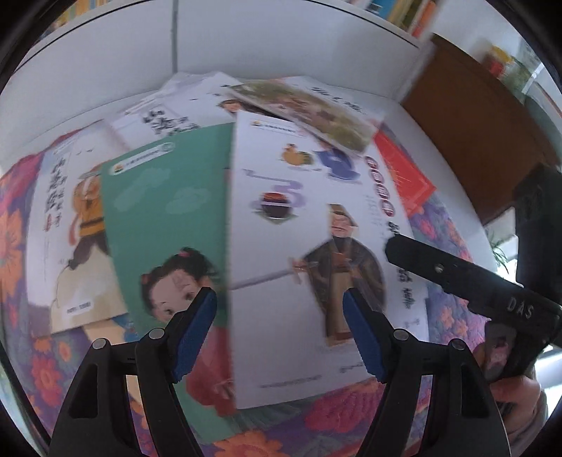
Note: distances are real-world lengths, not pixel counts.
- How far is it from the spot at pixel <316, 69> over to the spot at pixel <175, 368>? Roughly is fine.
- 18in
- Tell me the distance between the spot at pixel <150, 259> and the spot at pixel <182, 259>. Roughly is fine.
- 1in
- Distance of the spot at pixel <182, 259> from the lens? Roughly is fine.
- 5in
